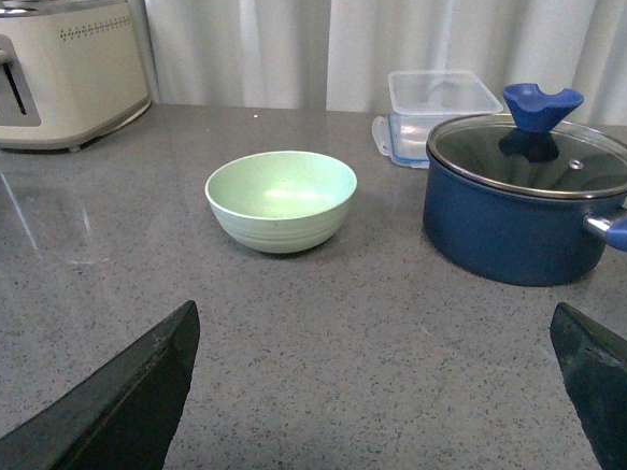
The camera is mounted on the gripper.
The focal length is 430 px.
- find the forward offset of the dark blue pot at (509, 238) from the fingertips along the gripper's axis
[A] 4.4 in [B] 2.5 in [C] 1.5 in [D] 7.7 in
- D
- Please say whether the green bowl at (280, 201) lies to the right of the robot's hand.
[A] Yes [B] No
- B
- Measure the sideways offset of the dark blue pot at (509, 238) from the jaws.
[A] 4.9 in to the right [B] 4.9 in to the left
- A
- Tell me whether the jaws would still fall short of the green bowl at (280, 201) once pushed 9 in along their axis.
[A] No [B] Yes
- B
